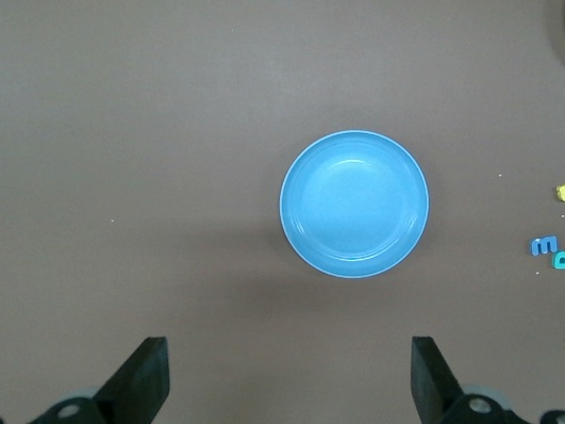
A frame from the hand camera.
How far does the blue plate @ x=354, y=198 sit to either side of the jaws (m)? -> Probably 0.06m to the right.
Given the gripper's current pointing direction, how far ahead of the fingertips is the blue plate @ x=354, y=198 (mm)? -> 400mm from the fingertips.
